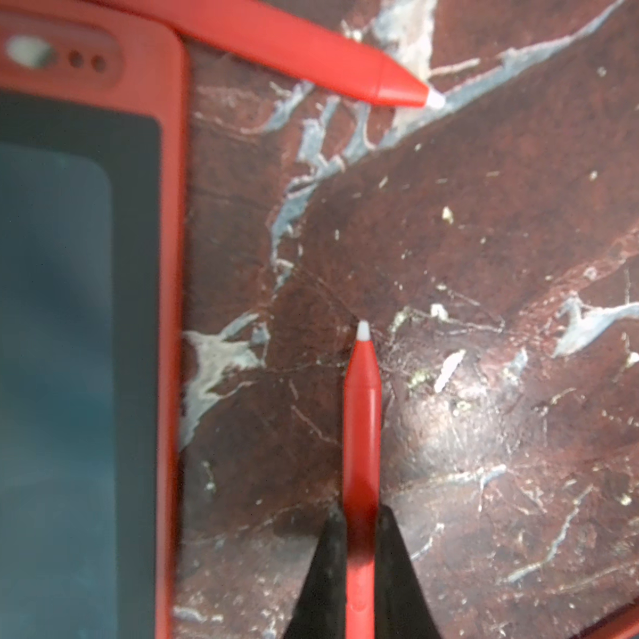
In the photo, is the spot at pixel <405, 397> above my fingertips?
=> Yes
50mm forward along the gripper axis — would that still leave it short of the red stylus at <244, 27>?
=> No
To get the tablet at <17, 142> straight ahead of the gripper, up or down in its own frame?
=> Up
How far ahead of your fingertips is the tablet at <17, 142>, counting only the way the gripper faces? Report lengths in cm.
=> ~1.2cm
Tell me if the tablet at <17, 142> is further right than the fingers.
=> No
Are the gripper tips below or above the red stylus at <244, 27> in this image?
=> Below
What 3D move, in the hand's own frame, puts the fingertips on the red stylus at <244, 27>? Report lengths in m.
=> 0.022m to the left, 0.103m up, 0.021m forward
